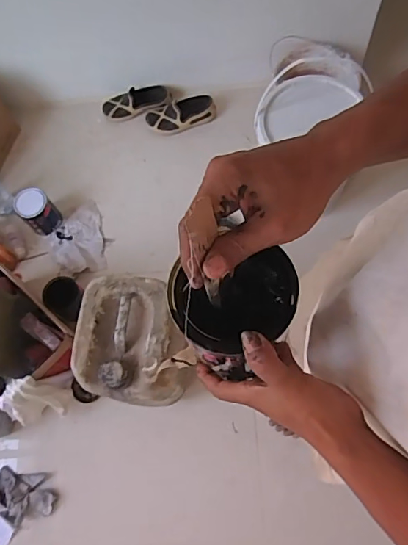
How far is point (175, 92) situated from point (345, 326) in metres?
1.45

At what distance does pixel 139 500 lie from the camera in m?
1.32

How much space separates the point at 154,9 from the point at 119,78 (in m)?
0.33

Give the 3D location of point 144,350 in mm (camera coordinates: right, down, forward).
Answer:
(-127, 173, 984)

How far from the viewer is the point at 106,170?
156.9cm

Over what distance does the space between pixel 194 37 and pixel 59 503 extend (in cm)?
143.3

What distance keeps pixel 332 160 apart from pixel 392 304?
0.427ft

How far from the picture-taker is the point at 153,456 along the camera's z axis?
1.38 metres

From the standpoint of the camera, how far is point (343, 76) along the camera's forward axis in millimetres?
1397

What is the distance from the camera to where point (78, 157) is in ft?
5.21

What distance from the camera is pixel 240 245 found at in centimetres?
31.2

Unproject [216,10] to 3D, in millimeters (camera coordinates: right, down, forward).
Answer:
(40, -764, 1351)

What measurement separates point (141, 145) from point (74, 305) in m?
0.59

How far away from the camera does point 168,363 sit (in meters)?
0.48

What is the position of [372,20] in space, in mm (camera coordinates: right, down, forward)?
(571, -843, 1522)

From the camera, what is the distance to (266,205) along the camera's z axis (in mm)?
301

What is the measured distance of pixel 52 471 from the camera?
1271 mm

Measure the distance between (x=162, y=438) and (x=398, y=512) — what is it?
117.6 cm
